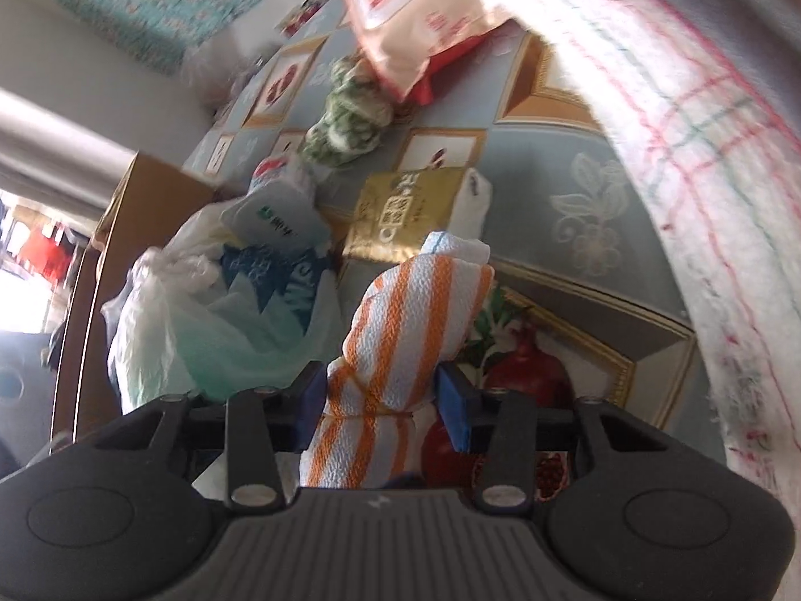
For my lab report, what is the width of the green scrunched cloth? In mm, please. -> Looks like 47 mm.
For this image, determine the depth of the gold tissue pack. In mm, please. -> Roughly 217 mm.
Camera-to-folded quilt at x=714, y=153 range? In mm, please. -> Roughly 94 mm.
distance from camera to the white plastic bag? In mm, please. -> Around 250 mm.
